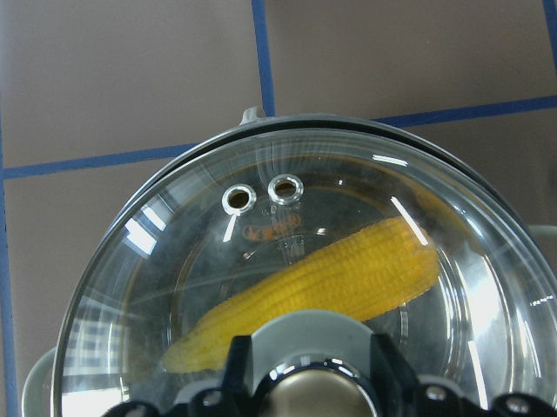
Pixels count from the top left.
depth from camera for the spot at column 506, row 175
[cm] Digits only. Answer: 32.1
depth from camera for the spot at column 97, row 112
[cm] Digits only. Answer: 34.8
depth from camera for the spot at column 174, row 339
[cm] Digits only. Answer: 24.4
